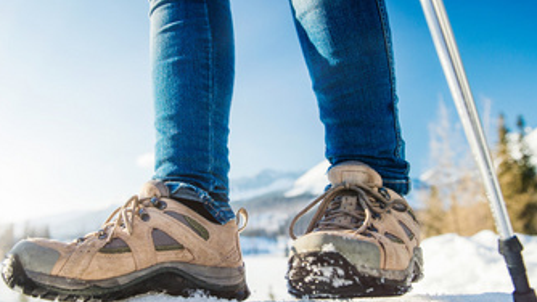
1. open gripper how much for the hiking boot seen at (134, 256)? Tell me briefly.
Around 10.8 cm, I'd say.
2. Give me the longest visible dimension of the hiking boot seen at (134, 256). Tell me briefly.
I'd guess 26.4 cm.
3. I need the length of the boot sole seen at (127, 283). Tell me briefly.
around 26.9 cm
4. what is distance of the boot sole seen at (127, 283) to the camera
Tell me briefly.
Looks like 48.5 cm.
